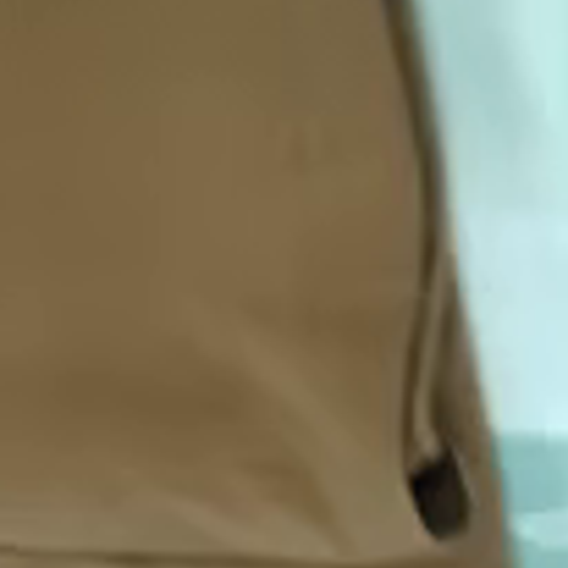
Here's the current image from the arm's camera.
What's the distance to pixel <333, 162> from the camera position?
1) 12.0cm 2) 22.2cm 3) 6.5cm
2) 22.2cm
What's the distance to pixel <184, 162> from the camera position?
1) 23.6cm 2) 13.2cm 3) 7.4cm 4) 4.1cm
1) 23.6cm
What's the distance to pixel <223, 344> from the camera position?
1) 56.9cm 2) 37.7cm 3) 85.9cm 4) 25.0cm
4) 25.0cm
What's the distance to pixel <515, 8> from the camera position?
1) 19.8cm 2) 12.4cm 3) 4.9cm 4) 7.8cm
1) 19.8cm
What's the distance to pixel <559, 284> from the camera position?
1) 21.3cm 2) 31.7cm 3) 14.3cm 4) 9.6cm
1) 21.3cm
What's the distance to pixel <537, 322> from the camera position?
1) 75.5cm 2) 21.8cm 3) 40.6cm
2) 21.8cm
